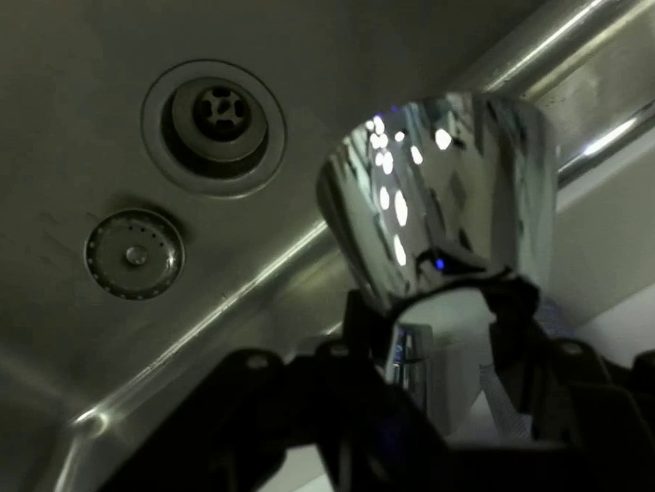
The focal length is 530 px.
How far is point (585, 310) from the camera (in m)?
0.407
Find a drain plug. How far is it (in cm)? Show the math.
Position in the image: (135, 254)
Edges: (96, 225), (171, 282)
Apparent span = √((171 − 96)² + (282 − 225)²) = 94 px
Real span ≈ 7.9 cm
Distance = focal length × real span ÷ apparent span = 530 × 7.9 ÷ 94 = 44.5 cm
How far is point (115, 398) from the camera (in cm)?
55.5
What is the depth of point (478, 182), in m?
0.147
